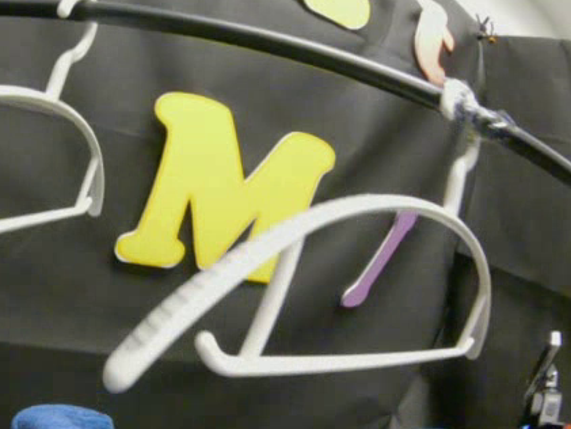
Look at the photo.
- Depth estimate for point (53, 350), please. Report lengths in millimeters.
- 531 millimeters
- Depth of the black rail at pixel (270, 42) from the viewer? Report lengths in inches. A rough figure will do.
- 9 inches
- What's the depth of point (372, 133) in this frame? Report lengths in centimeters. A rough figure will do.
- 82 centimeters
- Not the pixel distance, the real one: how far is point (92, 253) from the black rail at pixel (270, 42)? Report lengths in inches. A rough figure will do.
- 17 inches
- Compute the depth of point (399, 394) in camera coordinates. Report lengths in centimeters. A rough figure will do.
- 109 centimeters
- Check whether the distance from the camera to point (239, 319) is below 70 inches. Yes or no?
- Yes
